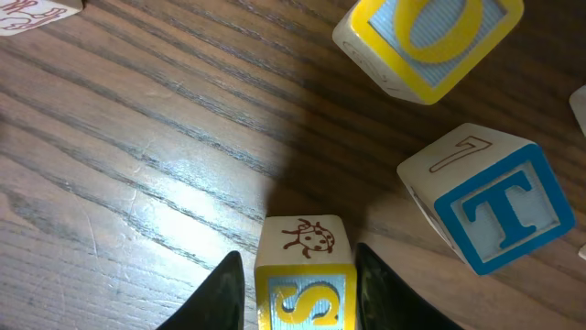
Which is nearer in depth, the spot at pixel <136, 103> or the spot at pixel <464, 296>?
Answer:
The spot at pixel <136, 103>.
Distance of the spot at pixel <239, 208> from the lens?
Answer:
Approx. 11.3 cm.
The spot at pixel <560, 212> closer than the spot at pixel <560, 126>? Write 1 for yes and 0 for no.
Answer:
1
